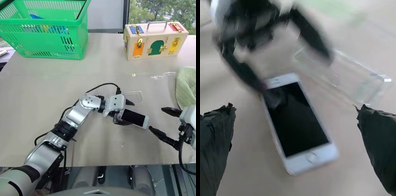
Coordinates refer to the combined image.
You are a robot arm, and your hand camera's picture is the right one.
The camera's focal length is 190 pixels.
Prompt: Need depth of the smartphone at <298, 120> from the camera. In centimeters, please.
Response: The camera is separated from the smartphone at <298, 120> by 21.1 cm.

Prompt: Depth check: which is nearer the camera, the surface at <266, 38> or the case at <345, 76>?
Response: Comparing the surface at <266, 38> and the case at <345, 76>, the smaller distance from the camera belongs to the surface at <266, 38>.

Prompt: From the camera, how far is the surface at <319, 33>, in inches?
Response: The surface at <319, 33> lies at roughly 8.1 in from the camera.

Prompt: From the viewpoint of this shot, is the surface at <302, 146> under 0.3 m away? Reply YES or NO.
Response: YES

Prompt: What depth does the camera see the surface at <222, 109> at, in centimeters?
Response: From the viewpoint of this photo, the surface at <222, 109> is 9.3 cm away.

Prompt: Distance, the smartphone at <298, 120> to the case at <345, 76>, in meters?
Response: The actual distance between the smartphone at <298, 120> and the case at <345, 76> is close to 0.094 m.

